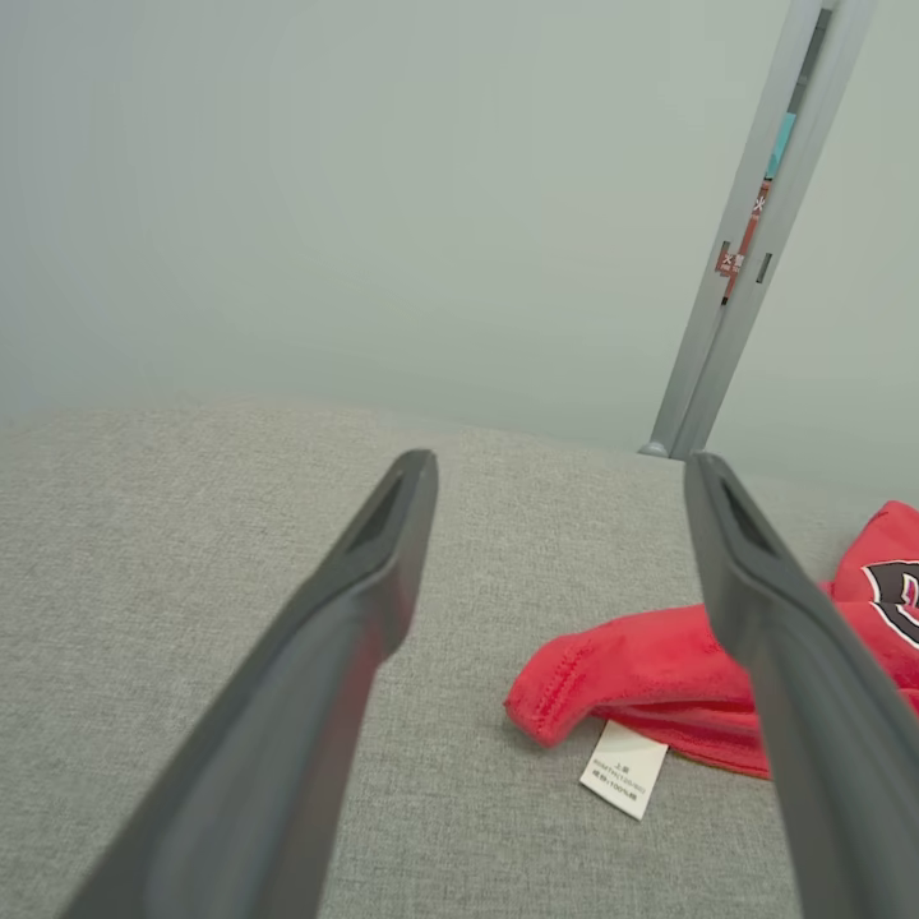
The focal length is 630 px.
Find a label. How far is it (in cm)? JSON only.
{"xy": [623, 767], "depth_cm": 23.6}
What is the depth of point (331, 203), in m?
0.670
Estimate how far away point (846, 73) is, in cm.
62.1
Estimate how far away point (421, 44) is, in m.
0.606
